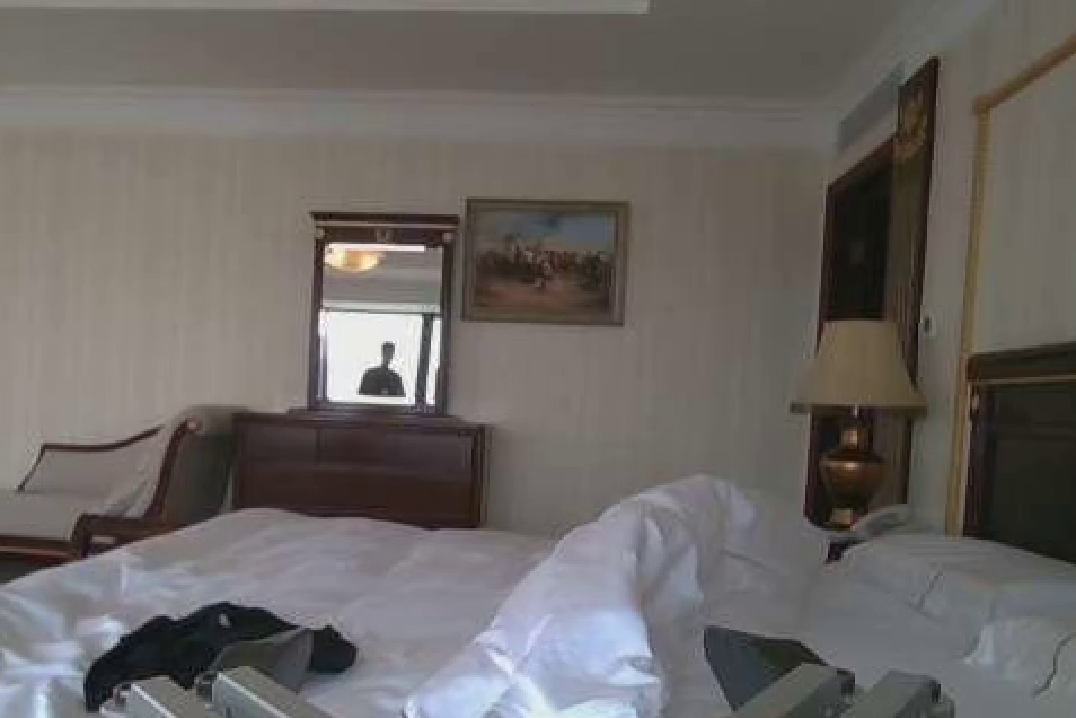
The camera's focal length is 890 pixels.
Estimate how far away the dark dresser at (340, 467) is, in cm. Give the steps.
Real size ~ 112.6 cm
Opposite edges: (236, 463), (484, 474)
Size in the image = sqrt((484 - 236)**2 + (474 - 463)**2) = 248 px
Distance = focal length * real size / size in the image = 890 * 112.6 / 248 = 404.1 cm
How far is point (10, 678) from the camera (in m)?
1.072
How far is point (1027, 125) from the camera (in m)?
2.433
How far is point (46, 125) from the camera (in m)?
4.545
